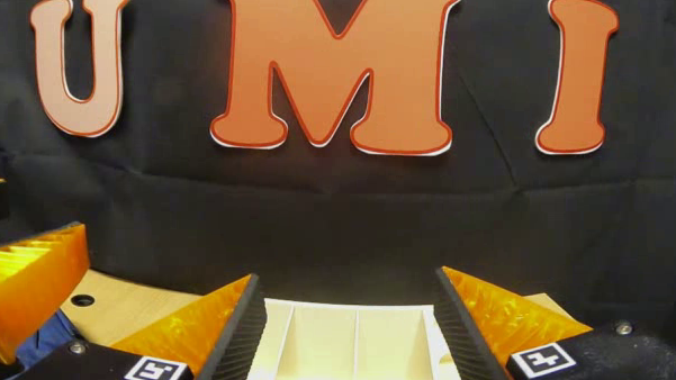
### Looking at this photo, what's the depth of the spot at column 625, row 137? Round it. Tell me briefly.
I'd say 48 cm.

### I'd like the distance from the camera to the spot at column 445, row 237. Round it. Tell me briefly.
56 cm or so.

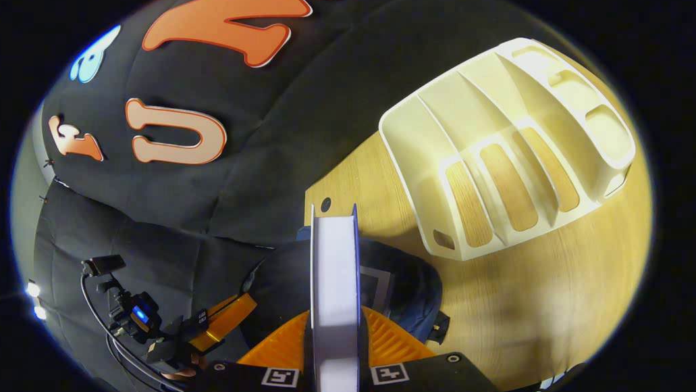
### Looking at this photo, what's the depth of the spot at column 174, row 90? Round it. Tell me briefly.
I'd say 29 cm.

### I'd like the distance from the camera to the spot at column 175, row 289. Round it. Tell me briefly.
71 cm or so.

